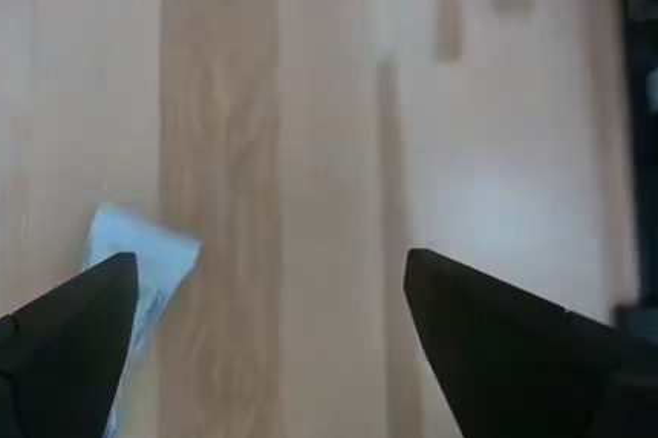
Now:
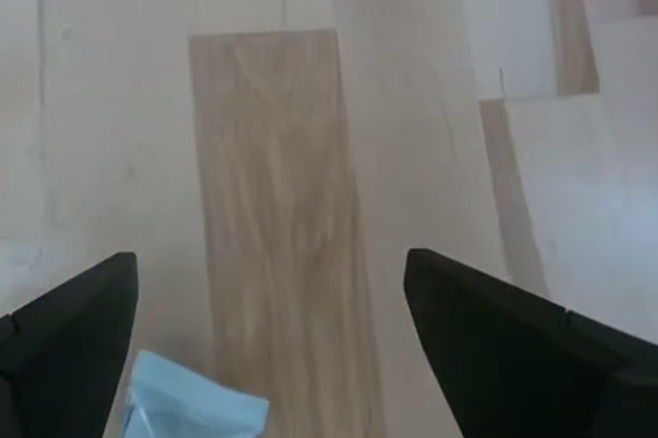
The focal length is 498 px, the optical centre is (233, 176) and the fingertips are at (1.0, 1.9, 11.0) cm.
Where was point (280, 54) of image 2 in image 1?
out of view
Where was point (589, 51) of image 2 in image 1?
[458, 27]
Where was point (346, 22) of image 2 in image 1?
out of view
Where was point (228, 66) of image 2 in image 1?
out of view
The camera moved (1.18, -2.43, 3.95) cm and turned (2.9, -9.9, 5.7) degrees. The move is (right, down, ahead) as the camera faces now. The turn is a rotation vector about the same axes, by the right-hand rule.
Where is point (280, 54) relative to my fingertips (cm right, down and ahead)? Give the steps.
Same point in image 1: out of view, so can't triangulate
Depth ≈ 15.1 cm
Right of the camera = (x - centre x) * depth / focal length = (280 - 233) * 15.1 / 498 = 1.4 cm
Down from the camera = (y - centre y) * depth / focal length = (54 - 176) * 15.1 / 498 = -3.7 cm
Offset = (right, down, depth) - fingertips = (1.4, -3.7, 15.1) - (1.0, 1.9, 11.0) = (0.4, -5.6, 4.1) cm
Between the fingers? no
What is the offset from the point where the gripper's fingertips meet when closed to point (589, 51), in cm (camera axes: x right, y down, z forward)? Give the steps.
Same point in image 1: (458, 27)
Lens distortion: small
With the camera's turn undone = (458, 27) rotated by (-2.9, 9.9, -5.7) degrees = (550, 13)
Parallax in x = 550 - 589 = -39 px
Pixels from centre = 550 - 233 = 317 px
Depth = (focal length * move right - pixels from centre * move ahead) / parallax = (498 * 1.18 - 317 * 3.95) / (-39) = (587.64 - 1252.15) / (-39) = -664.51 / (-39) = 17.0 cm
Right of the camera ≈ 12.4 cm
Down from the camera ≈ -4.3 cm
Offset = (right, down, depth) - fingertips = (12.4, -4.3, 17.0) - (1.0, 1.9, 11.0) = (11.4, -6.2, 6.0) cm
Between the fingers? no
